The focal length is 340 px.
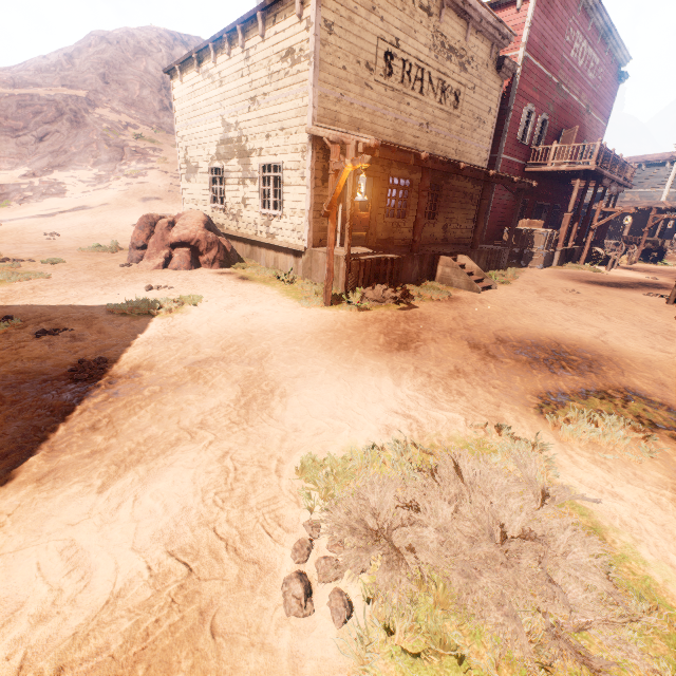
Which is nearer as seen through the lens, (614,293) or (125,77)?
(614,293)

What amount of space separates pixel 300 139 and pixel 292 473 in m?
9.26

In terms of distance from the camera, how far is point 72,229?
16.9 metres

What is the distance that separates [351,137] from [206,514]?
8.31 meters

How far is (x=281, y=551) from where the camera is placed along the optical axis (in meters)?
2.28

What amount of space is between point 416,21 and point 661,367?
37.5ft

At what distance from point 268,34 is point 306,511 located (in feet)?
39.8

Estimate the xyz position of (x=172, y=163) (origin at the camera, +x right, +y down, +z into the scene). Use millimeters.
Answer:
(-14381, -15209, 29406)

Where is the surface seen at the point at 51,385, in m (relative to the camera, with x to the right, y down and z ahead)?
(-3.48, 0.57, 4.10)

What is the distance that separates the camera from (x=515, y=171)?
17.7m

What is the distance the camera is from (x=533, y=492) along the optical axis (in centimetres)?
253

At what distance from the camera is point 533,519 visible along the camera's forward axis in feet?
8.75

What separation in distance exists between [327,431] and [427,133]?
40.4 feet

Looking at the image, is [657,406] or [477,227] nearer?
[657,406]

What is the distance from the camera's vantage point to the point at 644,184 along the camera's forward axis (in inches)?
1069

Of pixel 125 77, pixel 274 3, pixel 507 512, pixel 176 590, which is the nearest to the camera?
pixel 176 590

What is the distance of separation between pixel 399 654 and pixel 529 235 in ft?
61.7

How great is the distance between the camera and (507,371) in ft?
17.6

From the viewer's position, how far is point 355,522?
7.50 ft

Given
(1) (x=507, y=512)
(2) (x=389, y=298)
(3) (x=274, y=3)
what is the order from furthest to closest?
(3) (x=274, y=3) → (2) (x=389, y=298) → (1) (x=507, y=512)

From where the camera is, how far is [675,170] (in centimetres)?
2519

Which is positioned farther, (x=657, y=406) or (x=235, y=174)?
(x=235, y=174)

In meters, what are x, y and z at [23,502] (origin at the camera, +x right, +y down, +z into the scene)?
(-2.36, 1.23, 2.54)
